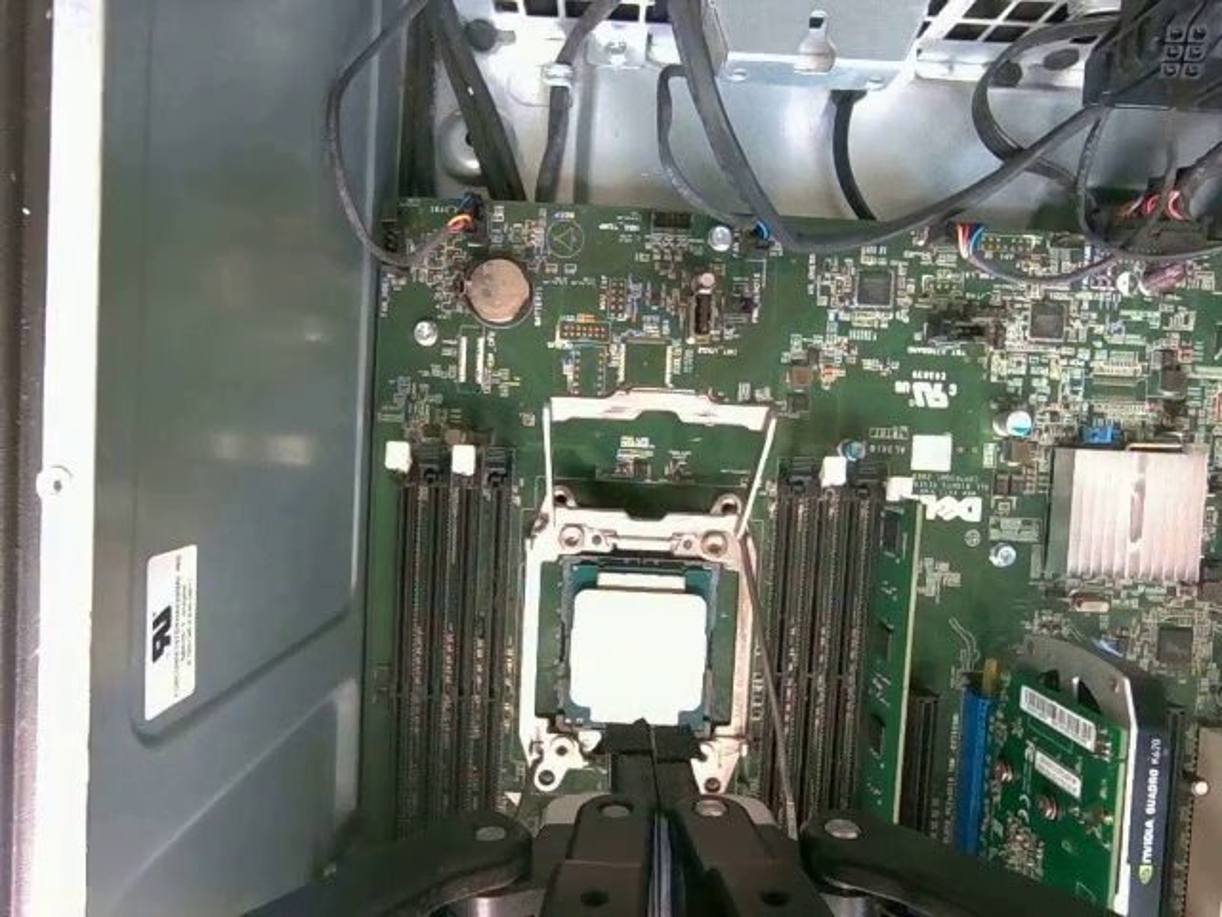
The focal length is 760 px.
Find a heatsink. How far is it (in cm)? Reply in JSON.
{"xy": [1127, 520], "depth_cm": 24.2}
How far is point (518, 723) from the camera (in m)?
0.255
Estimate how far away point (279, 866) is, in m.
0.208
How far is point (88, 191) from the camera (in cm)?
10.0
